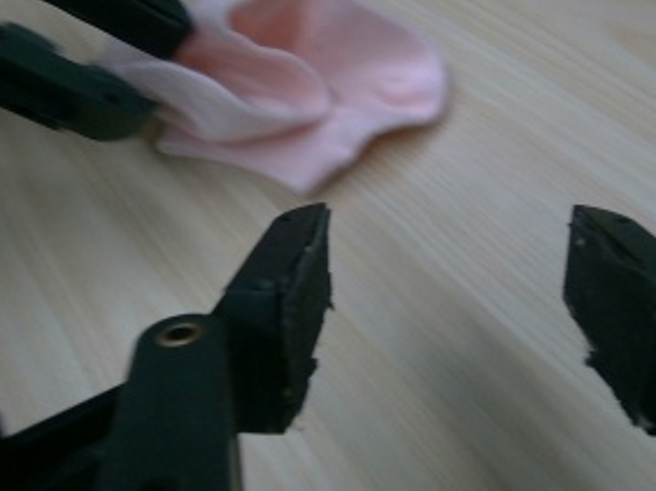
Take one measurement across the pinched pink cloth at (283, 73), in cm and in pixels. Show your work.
True span: about 9.4 cm
Edges: (159, 146), (382, 16)
Span in the image = sqrt((382 - 159)^2 + (146 - 16)^2) = 258 px
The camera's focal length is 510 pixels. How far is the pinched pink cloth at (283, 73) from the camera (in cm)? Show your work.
Distance = focal length * true span / span in the image = 510 * 9.4 / 258 = 18.6 cm
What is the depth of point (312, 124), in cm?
17.6
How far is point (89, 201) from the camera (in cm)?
17.6
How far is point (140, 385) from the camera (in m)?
0.057
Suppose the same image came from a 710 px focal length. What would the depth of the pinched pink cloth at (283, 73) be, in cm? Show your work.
Distance = focal length * true span / span in the image = 710 * 9.4 / 258 = 25.9 cm
